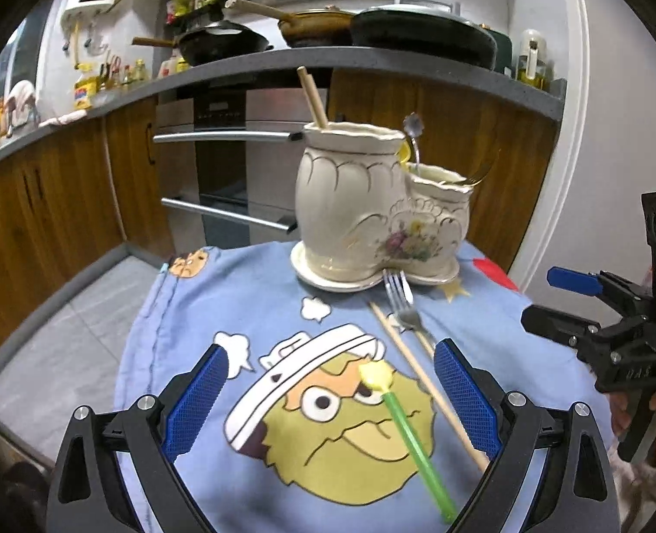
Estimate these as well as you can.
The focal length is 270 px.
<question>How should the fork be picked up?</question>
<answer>Grip it by the handle and keep clear of the tines.</answer>
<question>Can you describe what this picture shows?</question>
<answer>A gripper with blue pads reaches over a cartoon-print cloth holding a ceramic utensil holder and some loose utensils, in a kitchen with wooden cabinets and pans on the counter.</answer>
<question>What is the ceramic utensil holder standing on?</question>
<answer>A blue cartoon-print cloth</answer>
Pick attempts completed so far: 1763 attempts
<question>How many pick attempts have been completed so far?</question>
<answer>1763 attempts</answer>
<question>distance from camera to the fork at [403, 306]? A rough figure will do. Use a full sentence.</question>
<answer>The camera sees the fork at [403, 306] at a depth of 240 millimeters.</answer>
